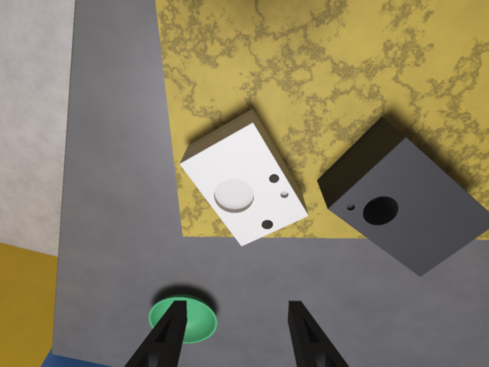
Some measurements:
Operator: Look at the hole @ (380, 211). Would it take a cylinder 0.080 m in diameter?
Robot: No
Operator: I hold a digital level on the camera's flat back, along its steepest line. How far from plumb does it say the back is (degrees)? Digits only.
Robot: 61
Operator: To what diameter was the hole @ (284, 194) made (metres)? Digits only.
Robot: 0.009
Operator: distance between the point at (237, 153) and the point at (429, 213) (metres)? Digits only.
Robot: 0.209
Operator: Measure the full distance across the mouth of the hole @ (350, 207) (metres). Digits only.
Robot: 0.008
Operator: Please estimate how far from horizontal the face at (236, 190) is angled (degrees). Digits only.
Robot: 0
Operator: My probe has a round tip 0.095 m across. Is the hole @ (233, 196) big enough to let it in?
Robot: No
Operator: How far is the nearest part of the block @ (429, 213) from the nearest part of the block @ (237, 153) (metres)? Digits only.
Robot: 0.023
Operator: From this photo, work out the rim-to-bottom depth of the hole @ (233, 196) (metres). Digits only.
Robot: 0.008
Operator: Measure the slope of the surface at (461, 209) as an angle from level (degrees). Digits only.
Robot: 0
